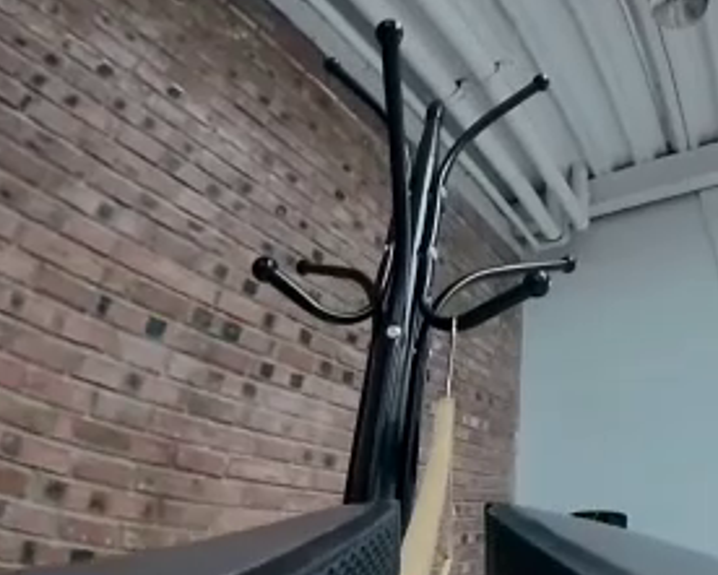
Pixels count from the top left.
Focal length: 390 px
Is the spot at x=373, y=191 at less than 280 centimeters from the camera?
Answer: yes
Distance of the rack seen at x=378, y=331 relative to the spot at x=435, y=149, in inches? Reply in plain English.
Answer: The segment joining the spot at x=435, y=149 and the rack seen at x=378, y=331 has a length of 10.7 inches.
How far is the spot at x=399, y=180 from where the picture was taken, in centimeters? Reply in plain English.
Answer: The spot at x=399, y=180 sits 32.7 centimeters from the camera.
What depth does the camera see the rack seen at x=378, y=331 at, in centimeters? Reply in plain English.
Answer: The rack seen at x=378, y=331 sits 34.4 centimeters from the camera.
